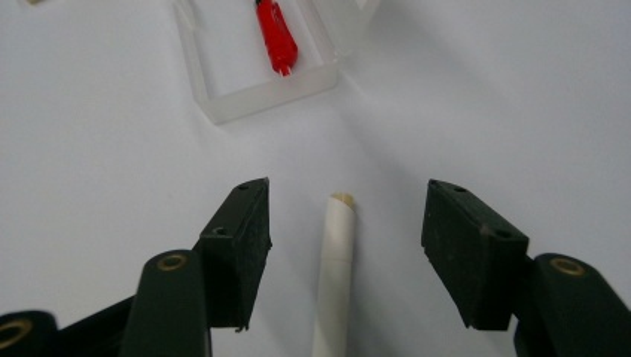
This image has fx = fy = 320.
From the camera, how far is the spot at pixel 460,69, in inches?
6.8 inches.
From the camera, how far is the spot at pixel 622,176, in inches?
5.7 inches.
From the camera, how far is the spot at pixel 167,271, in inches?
2.5 inches.
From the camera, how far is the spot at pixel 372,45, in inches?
7.2 inches.
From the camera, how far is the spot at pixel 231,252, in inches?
2.7 inches.
